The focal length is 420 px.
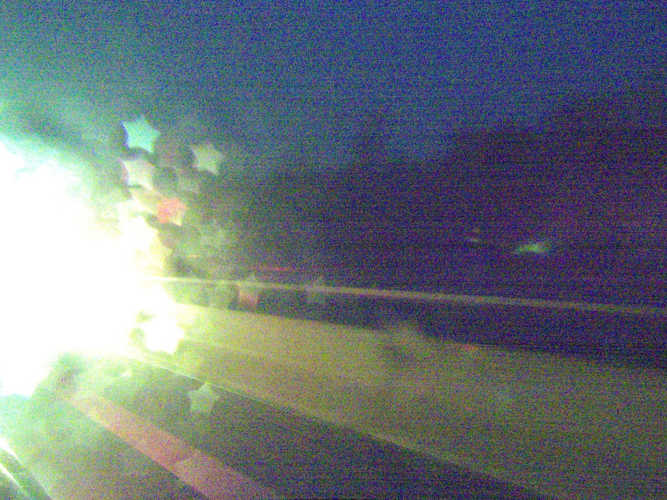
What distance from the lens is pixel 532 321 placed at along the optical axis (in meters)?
4.34

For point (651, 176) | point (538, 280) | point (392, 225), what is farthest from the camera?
point (392, 225)

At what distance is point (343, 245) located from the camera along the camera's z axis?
43552mm

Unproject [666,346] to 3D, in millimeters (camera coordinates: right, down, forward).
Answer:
(2918, 818, 3651)

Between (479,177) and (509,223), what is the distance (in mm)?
4247

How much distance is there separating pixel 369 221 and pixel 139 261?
4290 cm

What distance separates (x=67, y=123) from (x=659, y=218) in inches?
1329

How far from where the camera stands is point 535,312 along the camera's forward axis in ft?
14.3

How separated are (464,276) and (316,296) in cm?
1720

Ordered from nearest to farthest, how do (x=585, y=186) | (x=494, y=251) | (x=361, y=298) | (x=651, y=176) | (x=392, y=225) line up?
(x=361, y=298) < (x=585, y=186) < (x=651, y=176) < (x=494, y=251) < (x=392, y=225)

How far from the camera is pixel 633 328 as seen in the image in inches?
151

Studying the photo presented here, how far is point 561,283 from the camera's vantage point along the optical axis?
19.0 metres

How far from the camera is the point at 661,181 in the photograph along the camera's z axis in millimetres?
25853

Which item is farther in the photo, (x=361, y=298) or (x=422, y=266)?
(x=422, y=266)

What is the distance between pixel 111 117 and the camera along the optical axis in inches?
54.4

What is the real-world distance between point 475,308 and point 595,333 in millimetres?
1182

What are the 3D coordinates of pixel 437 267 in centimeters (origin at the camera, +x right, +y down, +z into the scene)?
(691, 116, 2758)

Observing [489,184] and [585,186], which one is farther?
[489,184]

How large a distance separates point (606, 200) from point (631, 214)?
176 cm

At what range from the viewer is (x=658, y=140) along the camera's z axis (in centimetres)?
2658

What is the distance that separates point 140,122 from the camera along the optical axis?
1584mm

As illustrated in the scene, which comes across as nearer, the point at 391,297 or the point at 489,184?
the point at 391,297

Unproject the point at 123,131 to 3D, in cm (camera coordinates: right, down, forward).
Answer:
(-76, -42, 150)
